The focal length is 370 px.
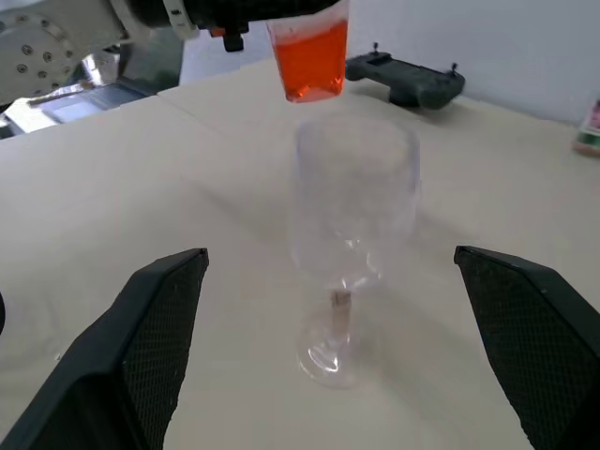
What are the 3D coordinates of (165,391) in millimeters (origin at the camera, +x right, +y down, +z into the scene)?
(-25, 32, 71)

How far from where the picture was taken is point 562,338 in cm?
6.4

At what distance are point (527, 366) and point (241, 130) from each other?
546 mm

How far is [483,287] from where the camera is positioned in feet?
0.298

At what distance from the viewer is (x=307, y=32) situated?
28.4cm

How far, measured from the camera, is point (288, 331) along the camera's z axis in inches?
11.43

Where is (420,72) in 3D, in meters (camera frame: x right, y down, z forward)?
(0.204, -0.252, 0.608)

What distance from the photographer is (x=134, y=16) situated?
0.259 m

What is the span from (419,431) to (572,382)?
0.202 metres

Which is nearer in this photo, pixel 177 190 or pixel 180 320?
pixel 180 320

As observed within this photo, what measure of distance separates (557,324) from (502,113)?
2.103ft

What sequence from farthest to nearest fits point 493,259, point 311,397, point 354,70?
point 354,70, point 311,397, point 493,259

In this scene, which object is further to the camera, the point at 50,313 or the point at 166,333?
the point at 50,313

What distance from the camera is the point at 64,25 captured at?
0.250 m

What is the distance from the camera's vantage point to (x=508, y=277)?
8.0 cm

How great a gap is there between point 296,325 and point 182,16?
24.1 centimetres

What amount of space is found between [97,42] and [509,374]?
312 millimetres

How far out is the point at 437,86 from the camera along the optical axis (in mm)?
551

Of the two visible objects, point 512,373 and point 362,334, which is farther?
point 362,334

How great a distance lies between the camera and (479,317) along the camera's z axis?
0.305ft

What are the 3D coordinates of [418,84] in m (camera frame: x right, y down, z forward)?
(0.187, -0.216, 0.567)

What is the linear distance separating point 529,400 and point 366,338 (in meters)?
0.219

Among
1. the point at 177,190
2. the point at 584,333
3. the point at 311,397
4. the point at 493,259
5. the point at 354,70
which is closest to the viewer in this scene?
the point at 584,333
